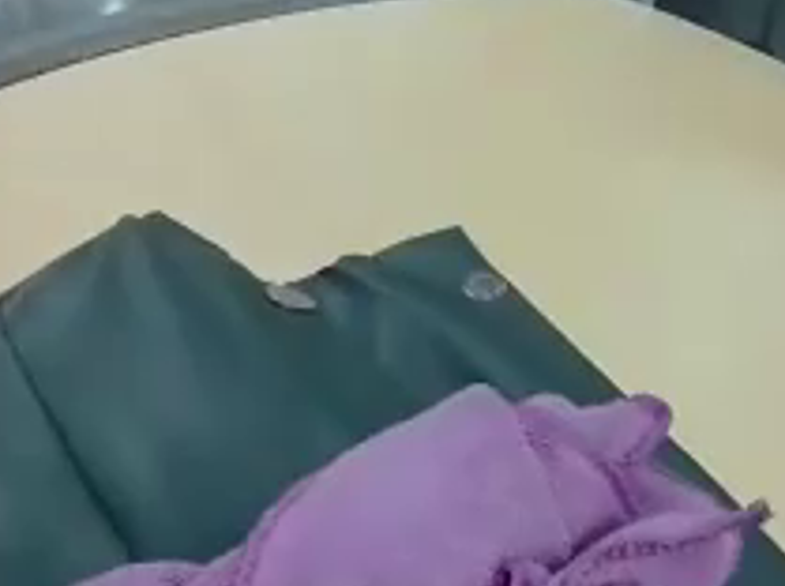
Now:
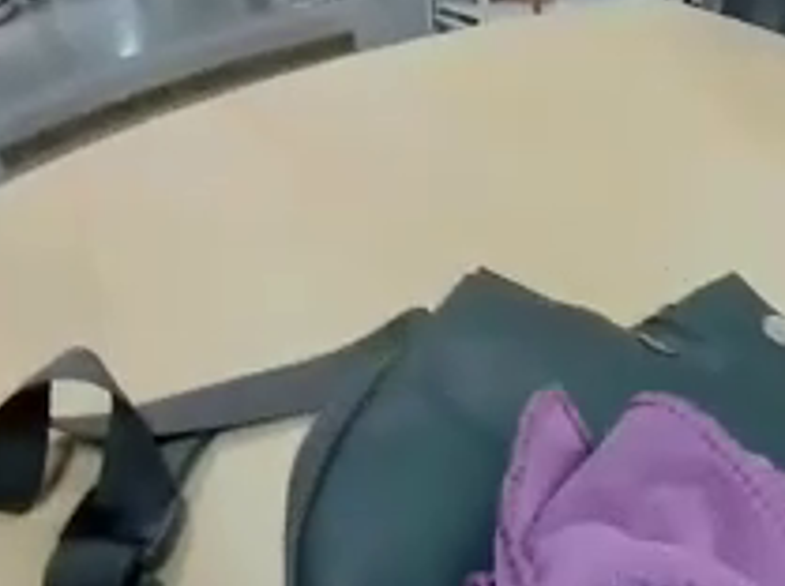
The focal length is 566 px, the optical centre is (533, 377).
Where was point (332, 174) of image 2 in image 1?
[148, 134]
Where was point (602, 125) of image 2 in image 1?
[451, 97]
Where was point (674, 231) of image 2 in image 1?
[467, 206]
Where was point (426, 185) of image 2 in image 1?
[228, 148]
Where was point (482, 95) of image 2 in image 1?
[342, 63]
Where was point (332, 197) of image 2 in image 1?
[134, 156]
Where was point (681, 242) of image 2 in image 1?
[469, 218]
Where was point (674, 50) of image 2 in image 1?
[579, 34]
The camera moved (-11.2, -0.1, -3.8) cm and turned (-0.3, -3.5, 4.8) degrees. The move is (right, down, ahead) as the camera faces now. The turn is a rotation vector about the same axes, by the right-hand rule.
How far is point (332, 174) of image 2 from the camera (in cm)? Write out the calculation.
Same point in image 1: (148, 134)
Lens distortion: too large to triangulate
Estimated depth ≈ 37.9 cm
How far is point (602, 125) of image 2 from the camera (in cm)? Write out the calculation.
Same point in image 1: (451, 97)
Lens distortion: too large to triangulate
Estimated depth ≈ 43.9 cm
